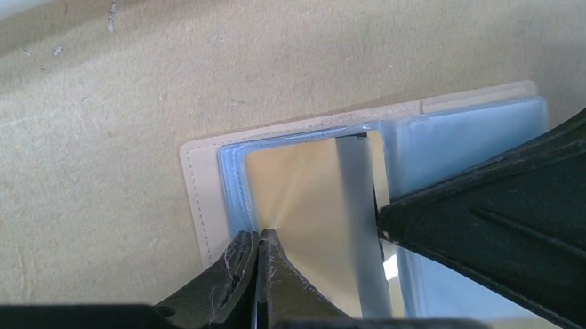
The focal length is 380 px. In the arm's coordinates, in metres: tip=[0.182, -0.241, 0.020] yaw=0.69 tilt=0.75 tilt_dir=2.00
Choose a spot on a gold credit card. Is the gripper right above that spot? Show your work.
Gold credit card: pixel (301, 197)
Spot straight below the gripper: (253, 231)
Error right in the image ≈ 0.019 m
Error up in the image ≈ 0.014 m
Image right, in the arm's axes = (cos(yaw), sin(yaw)) = (cos(0.69), sin(0.69)) = (0.771, 0.637)
Image up, in the arm's axes = (-sin(yaw), cos(yaw)) = (-0.637, 0.771)
Move = error right × image right + error up × image up = 0.019 × (0.771, 0.637) + 0.014 × (-0.637, 0.771) = (0.006, 0.023) m
New position = tip + move = (0.182, -0.241) + (0.006, 0.023) = (0.188, -0.218) m
Length of the move = √(0.006² + 0.023²) = 0.024 m
Lined up (within 0.02 m)? 0.024 ≥ 0.02, so no
